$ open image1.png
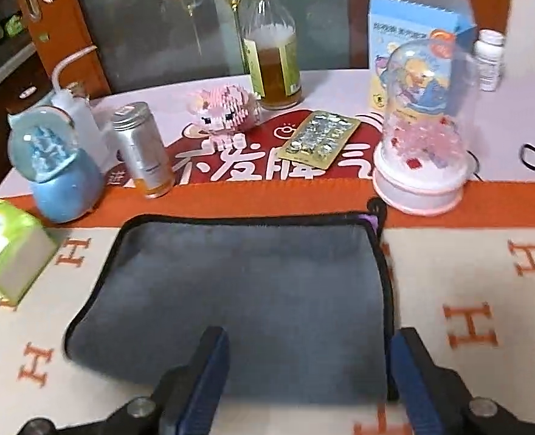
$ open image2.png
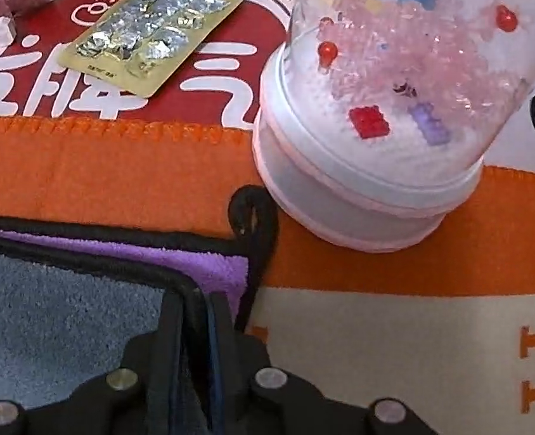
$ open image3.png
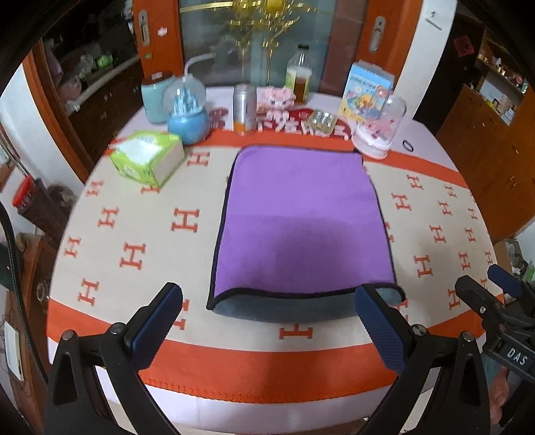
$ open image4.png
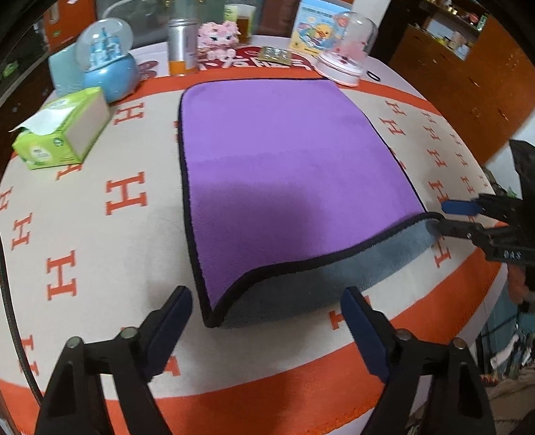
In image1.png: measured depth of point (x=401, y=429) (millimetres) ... 235
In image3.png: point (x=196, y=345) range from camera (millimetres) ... 230
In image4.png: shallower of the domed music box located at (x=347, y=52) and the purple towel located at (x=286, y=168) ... purple towel
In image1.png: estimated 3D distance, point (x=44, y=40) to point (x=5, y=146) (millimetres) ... 866
